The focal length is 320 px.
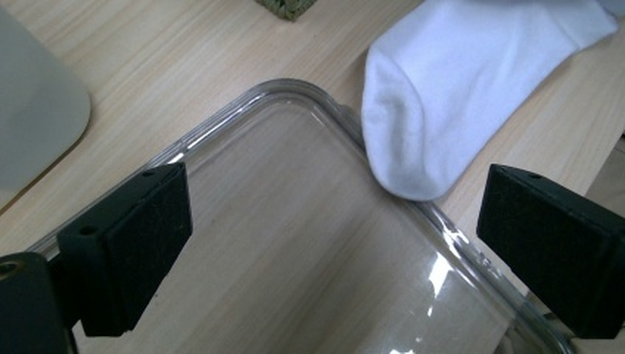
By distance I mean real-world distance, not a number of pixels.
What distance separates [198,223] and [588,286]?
13.6 centimetres

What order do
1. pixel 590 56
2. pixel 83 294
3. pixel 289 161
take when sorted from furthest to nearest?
1. pixel 590 56
2. pixel 289 161
3. pixel 83 294

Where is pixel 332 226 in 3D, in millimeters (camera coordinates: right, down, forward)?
(10, 23, 148)

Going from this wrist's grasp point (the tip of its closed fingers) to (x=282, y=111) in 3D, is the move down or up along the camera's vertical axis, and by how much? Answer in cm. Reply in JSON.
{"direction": "up", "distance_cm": 4.0}

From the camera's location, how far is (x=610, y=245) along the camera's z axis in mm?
58

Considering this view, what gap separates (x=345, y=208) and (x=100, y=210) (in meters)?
0.104

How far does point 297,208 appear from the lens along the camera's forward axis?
0.150 m

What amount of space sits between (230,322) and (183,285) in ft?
0.086

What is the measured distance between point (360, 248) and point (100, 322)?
105mm

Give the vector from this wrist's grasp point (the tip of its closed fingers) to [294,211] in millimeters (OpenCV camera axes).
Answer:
(-19, 10, 37)

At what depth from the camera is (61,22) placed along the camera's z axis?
0.575 feet

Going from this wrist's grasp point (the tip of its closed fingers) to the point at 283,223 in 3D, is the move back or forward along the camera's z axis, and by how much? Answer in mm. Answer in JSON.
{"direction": "forward", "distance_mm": 35}

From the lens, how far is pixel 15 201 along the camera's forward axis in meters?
0.147

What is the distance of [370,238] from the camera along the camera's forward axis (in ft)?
0.483

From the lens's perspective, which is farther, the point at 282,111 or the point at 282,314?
the point at 282,111

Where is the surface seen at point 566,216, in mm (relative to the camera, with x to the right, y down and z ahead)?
(53, 8, 65)

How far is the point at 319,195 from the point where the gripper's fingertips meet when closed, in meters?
0.040

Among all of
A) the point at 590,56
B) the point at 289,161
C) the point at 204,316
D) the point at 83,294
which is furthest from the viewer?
the point at 590,56

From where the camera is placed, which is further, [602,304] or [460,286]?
[460,286]

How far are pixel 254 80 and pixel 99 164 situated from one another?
3.42 inches

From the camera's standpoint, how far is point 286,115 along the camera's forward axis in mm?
164

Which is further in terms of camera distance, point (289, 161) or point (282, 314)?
point (289, 161)

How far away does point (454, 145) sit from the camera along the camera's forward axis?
161 mm

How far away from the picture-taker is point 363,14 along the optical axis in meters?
0.185

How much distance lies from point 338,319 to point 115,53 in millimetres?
177

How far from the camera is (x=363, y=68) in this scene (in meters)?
0.174

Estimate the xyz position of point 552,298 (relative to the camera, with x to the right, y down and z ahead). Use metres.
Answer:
(0.054, 0.027, 0.070)
